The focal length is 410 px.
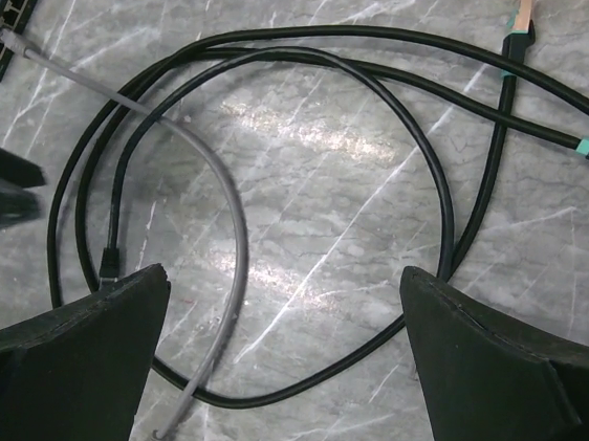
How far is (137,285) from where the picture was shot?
0.401 ft

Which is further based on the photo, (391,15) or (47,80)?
(47,80)

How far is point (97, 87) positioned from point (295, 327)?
0.233 m

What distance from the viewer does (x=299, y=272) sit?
26.6 cm

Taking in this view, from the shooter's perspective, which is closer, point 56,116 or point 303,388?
point 303,388

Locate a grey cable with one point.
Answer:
[240, 238]

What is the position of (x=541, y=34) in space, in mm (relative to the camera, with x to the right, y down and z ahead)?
(132, -100, 218)

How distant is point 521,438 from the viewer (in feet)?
0.223

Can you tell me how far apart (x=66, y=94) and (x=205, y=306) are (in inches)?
8.28

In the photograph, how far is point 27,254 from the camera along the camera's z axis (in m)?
0.352

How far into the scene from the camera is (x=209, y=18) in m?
0.289

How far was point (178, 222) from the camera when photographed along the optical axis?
0.298 metres

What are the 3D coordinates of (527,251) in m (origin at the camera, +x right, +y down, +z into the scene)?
(0.126, 0.017, 0.221)

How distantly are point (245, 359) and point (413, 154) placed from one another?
0.173 metres

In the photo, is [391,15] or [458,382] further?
[391,15]

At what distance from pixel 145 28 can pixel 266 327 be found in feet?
0.776

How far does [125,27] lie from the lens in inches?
12.39

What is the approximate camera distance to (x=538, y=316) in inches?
8.62
